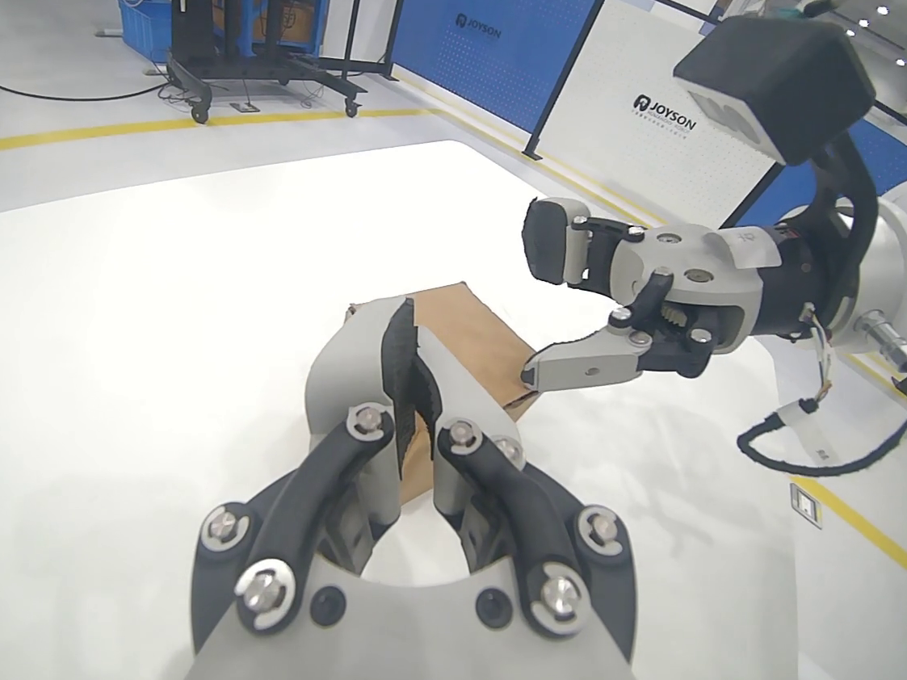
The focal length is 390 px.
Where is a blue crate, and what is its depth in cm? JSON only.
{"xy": [144, 24], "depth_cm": 202.4}
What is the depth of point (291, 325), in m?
0.269
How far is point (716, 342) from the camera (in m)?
0.158
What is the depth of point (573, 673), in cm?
5.0
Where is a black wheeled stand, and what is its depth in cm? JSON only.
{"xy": [195, 65], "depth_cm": 180.4}
